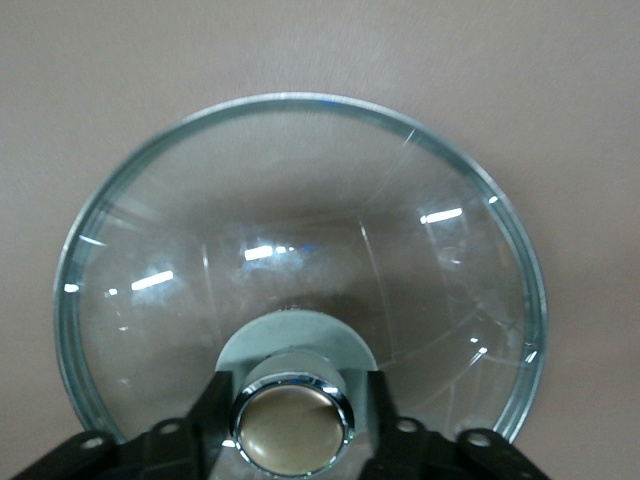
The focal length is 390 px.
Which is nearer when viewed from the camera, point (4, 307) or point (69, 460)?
point (69, 460)

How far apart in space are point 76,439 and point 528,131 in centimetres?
20.7

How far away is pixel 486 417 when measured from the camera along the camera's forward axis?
0.208 m

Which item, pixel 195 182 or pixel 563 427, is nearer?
pixel 195 182

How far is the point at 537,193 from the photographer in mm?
184

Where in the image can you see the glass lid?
[300,241]

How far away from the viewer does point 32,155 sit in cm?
18.0

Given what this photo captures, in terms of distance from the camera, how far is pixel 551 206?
18.5 centimetres

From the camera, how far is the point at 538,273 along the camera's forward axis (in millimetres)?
189

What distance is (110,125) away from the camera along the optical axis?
17.7 centimetres

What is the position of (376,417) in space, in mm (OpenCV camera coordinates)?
(17, 56, 124)

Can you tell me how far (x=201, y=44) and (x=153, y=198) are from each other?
7.3cm

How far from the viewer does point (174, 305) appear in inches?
7.68

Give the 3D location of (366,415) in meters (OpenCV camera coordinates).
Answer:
(0.017, 0.068, 0.154)

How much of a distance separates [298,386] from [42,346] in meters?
0.155

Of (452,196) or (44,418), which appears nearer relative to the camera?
(452,196)

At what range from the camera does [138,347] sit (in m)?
0.200

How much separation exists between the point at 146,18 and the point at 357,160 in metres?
0.111
